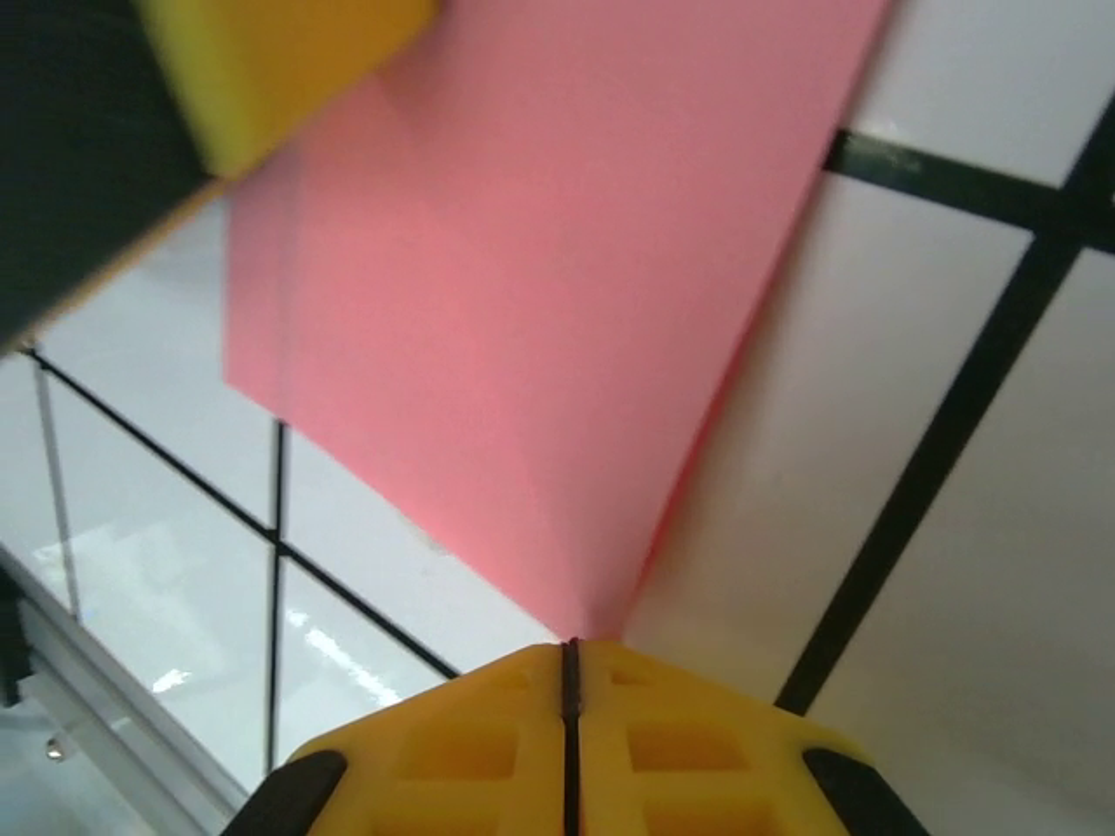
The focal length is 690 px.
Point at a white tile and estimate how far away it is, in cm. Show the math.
Pixel: (889, 288)
Endpoints: (729, 392), (897, 472)
Size in pixels = sqrt((897 - 729)**2 + (472 - 392)**2) = 186 px
Physical size ~ 2.0 cm
Depth = focal length * physical size / size in pixels = 690 * 2.0 / 186 = 7.4 cm
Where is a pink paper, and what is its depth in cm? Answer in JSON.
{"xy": [506, 262], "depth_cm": 9.2}
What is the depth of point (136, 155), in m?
0.059
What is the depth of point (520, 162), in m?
0.086
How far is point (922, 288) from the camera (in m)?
0.066
